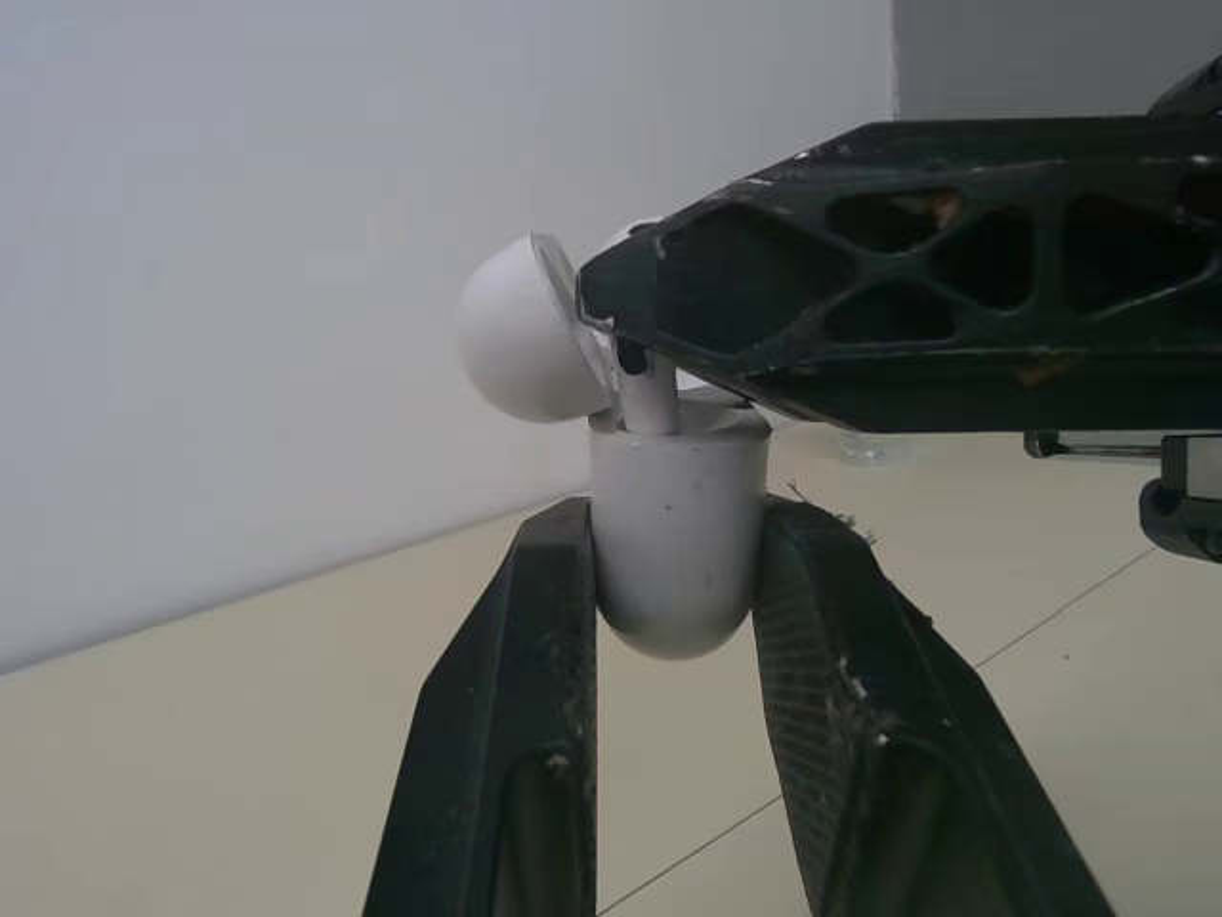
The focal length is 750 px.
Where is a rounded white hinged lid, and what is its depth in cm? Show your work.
Position in the image: (522, 327)
Endpoints: (494, 254), (556, 421)
Size in the image = sqrt((556 - 494)^2 + (421 - 254)^2) = 178 px
Actual size ≈ 1.9 cm
Depth = focal length * actual size / size in the image = 750 * 1.9 / 178 = 8.0 cm
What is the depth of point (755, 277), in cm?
6.8
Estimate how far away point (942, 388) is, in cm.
6.6
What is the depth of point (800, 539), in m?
0.078
